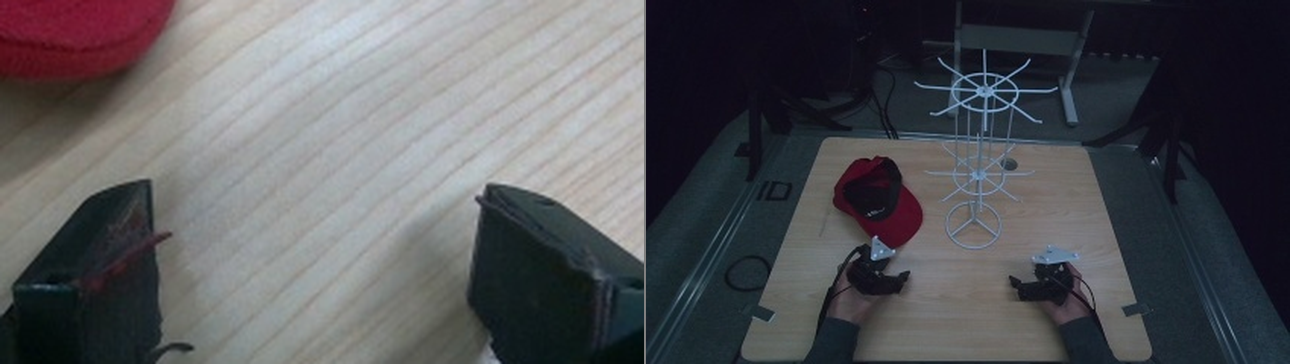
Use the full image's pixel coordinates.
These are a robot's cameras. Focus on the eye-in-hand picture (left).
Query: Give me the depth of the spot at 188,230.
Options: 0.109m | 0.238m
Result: 0.109m
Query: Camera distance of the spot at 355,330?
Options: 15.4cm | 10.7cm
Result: 10.7cm
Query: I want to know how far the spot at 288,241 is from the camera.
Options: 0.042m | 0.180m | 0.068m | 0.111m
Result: 0.111m
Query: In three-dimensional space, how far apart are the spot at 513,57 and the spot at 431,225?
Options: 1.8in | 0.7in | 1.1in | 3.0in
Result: 1.8in
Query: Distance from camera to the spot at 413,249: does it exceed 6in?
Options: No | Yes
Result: No
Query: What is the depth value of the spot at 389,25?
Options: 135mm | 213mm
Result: 135mm
